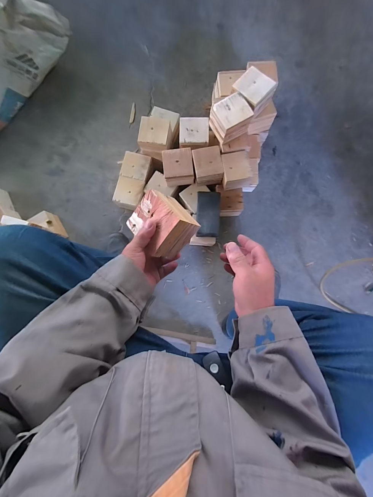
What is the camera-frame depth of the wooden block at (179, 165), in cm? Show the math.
Edges: (177, 148), (177, 186)
Real size across the line of sight ~ 12.0 cm
Size in the image = 186 - 148 = 38 px
Focal length ~ 220 px
Distance = focal length * real size / size in the image = 220 * 12.0 / 38 = 69.5 cm
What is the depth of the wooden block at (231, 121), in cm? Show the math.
Edges: (211, 129), (251, 107)
Real size across the line of sight ~ 13.1 cm
Size in the image = sqrt((251 - 211)**2 + (129 - 107)**2) = 46 px
Distance = focal length * real size / size in the image = 220 * 13.1 / 46 = 62.7 cm
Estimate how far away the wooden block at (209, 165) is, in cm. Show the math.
Edges: (205, 147), (211, 184)
Real size across the line of sight ~ 12.2 cm
Size in the image = sqrt((211 - 205)**2 + (184 - 147)**2) = 37 px
Distance = focal length * real size / size in the image = 220 * 12.2 / 37 = 72.5 cm
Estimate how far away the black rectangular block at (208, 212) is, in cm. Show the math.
Edges: (208, 191), (207, 237)
Real size across the line of sight ~ 14.6 cm
Size in the image = sqrt((208 - 207)**2 + (237 - 191)**2) = 46 px
Distance = focal length * real size / size in the image = 220 * 14.6 / 46 = 69.8 cm
